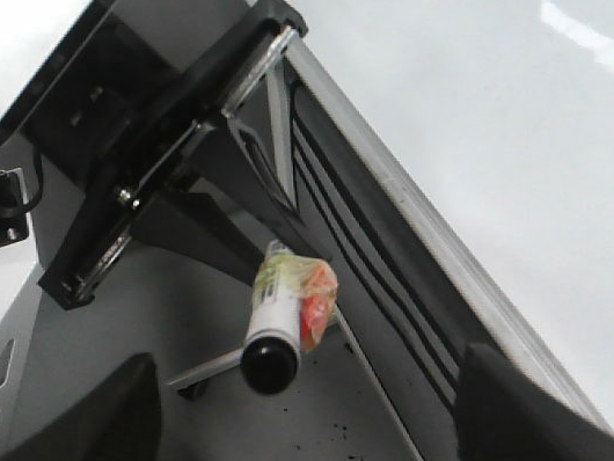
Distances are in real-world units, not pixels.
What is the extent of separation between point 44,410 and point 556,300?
1185 mm

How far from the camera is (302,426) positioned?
1.142 metres

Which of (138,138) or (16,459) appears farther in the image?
(138,138)

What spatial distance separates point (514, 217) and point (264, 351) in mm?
204

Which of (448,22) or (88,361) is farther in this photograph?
(88,361)

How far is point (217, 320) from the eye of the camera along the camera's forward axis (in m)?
1.298

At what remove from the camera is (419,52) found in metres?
0.362

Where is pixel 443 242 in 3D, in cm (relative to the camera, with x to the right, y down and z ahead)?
(8.0, 0.7, 33.2)

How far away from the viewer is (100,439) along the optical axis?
0.262 ft

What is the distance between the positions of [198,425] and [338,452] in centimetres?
29.2

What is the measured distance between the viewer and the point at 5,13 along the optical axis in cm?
16.2

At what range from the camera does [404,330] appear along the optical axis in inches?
21.09

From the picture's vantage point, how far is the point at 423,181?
1.153ft

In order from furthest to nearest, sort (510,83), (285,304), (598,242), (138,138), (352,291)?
1. (352,291)
2. (510,83)
3. (598,242)
4. (138,138)
5. (285,304)

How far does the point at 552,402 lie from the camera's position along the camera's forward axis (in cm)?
8.7

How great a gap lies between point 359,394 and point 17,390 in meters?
0.787

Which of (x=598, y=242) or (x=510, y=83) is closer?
(x=598, y=242)

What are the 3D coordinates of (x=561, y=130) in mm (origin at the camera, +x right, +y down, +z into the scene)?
(128, -50, 286)

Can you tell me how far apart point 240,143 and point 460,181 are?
15.5 cm

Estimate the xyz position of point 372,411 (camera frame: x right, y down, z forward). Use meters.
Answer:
(0.133, 0.367, 1.146)

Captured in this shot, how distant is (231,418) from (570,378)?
989 millimetres

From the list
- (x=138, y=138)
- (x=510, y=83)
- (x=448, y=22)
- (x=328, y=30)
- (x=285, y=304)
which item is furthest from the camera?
(x=328, y=30)

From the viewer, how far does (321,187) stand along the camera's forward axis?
0.629m
